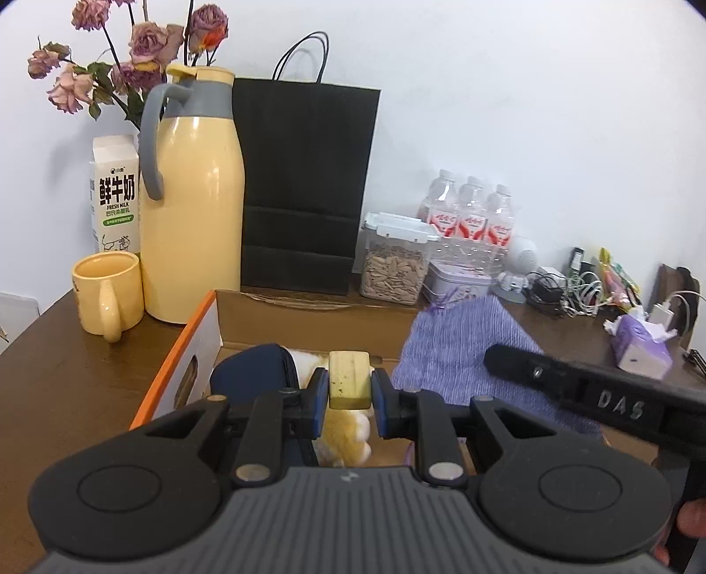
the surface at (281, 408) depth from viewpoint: 88 millimetres
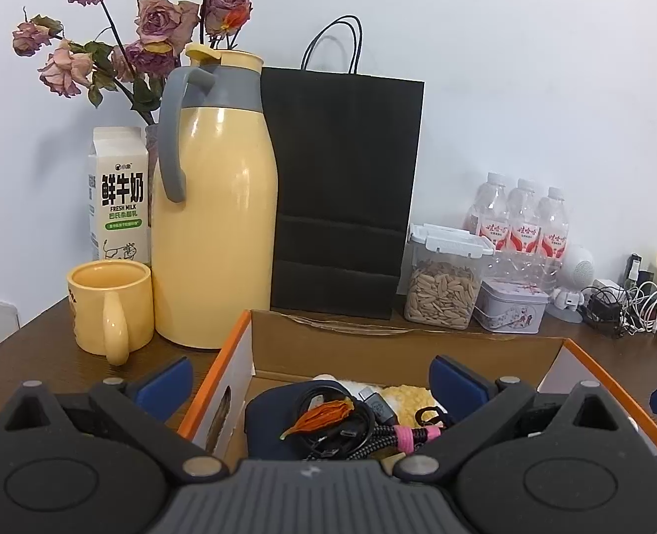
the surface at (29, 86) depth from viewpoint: 509 millimetres
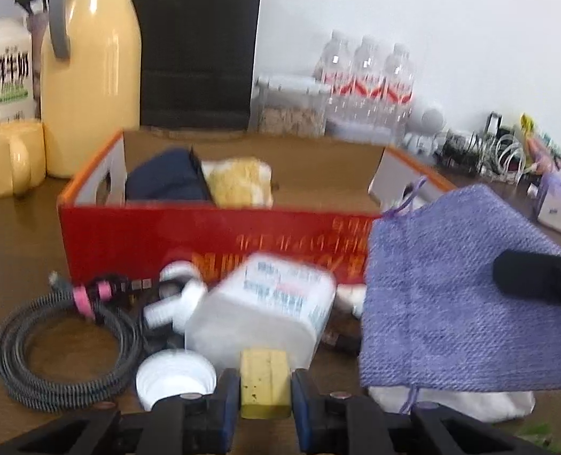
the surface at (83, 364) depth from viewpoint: 200 millimetres
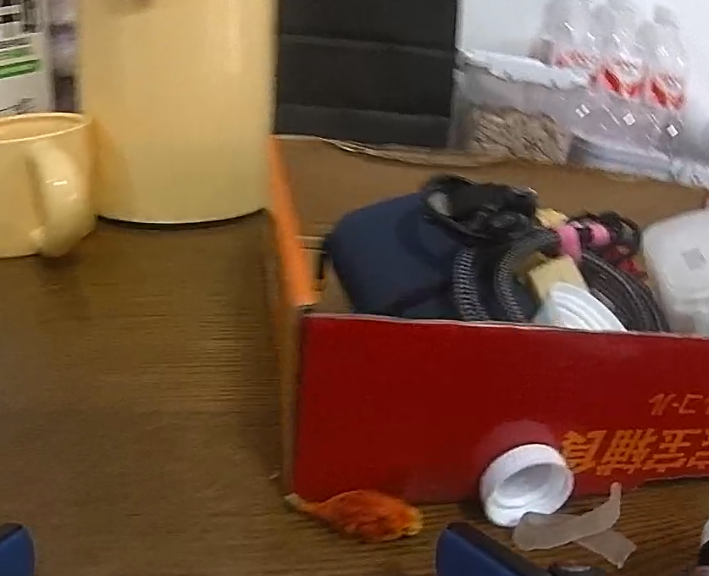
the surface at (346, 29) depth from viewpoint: 518 millimetres
